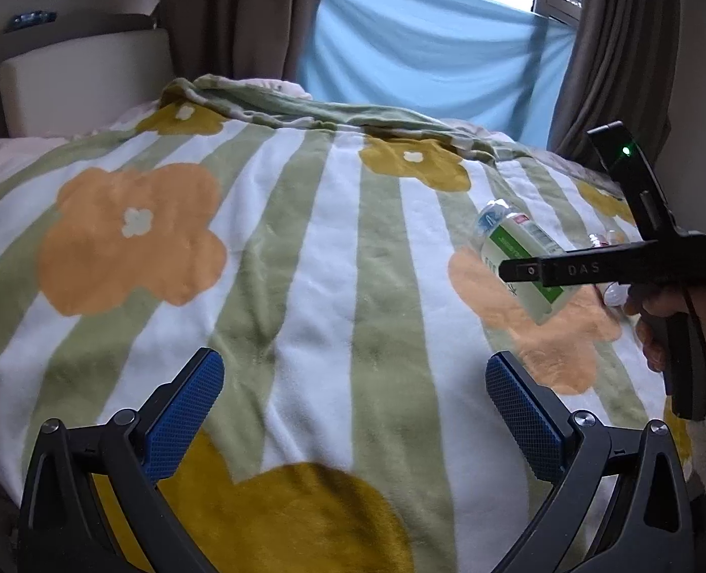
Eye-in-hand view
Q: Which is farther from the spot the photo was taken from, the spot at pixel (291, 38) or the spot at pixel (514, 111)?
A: The spot at pixel (514, 111) is the farther one.
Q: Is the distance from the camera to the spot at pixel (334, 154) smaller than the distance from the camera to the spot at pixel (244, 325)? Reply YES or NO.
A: NO
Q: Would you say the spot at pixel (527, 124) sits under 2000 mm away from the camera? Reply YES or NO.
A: YES
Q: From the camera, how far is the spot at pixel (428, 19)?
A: Depth: 812 mm.
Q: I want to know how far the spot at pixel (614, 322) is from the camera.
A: It's 340 mm away.
